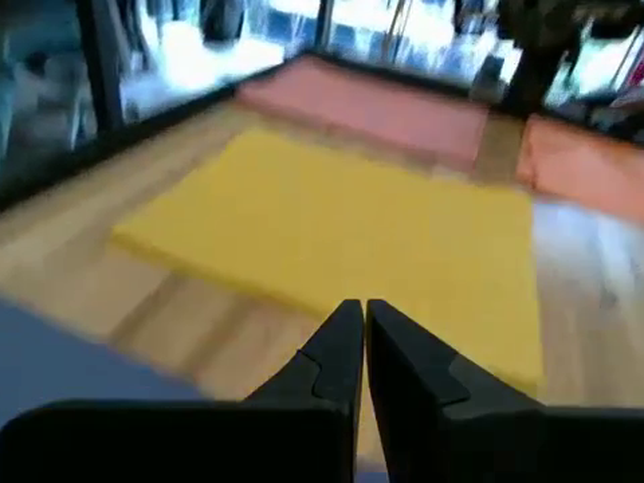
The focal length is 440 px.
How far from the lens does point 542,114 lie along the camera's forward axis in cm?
65.9

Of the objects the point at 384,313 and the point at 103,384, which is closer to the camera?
the point at 384,313

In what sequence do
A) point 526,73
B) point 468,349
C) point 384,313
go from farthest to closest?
point 526,73 → point 468,349 → point 384,313

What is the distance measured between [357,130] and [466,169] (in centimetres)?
14.2

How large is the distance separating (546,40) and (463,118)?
165mm

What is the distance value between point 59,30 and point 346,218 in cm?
140.2

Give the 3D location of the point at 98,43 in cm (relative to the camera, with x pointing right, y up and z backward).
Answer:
(-65.0, 57.5, -126.3)

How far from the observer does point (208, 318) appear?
0.28 m

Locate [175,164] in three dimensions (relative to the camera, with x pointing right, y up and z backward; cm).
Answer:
(-14.6, 7.7, -43.3)

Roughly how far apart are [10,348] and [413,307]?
0.820 feet

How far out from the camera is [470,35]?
1.724 feet

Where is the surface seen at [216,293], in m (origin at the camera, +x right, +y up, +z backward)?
(-0.073, -0.036, -0.300)

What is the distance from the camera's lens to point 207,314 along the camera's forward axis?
28.4cm

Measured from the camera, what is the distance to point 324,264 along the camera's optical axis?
1.096ft

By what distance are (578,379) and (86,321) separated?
0.32m

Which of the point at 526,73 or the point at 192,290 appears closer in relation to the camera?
the point at 192,290

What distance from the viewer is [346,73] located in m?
0.73

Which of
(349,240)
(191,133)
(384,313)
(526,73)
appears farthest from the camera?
(526,73)

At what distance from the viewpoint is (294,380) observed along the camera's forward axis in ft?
0.21

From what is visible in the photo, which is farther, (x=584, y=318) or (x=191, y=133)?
(x=191, y=133)

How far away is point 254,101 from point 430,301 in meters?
0.39

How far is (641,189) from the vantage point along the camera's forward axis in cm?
51.9

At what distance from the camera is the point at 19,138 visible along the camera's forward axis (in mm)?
1725
